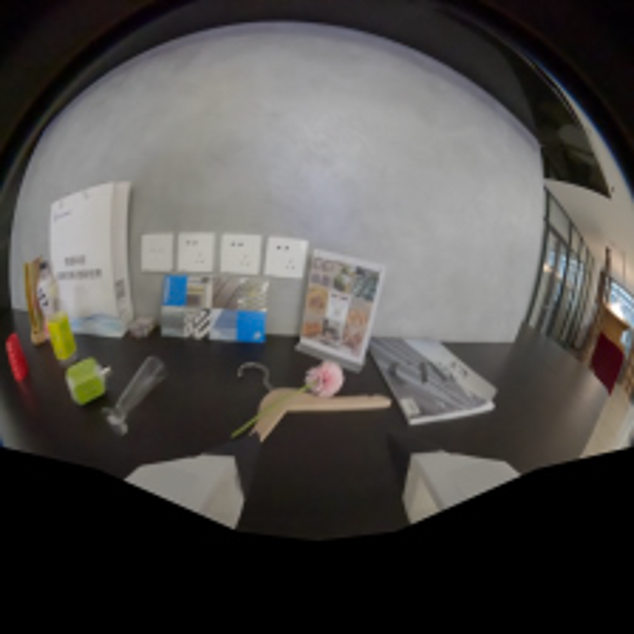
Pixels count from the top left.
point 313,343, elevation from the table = 1.7 cm
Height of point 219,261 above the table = 16.8 cm
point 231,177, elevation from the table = 35.4 cm
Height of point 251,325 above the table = 3.5 cm
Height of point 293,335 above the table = 0.0 cm
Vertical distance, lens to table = 27.4 cm
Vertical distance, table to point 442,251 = 26.1 cm
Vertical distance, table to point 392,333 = 2.0 cm
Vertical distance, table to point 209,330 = 1.9 cm
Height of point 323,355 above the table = 0.0 cm
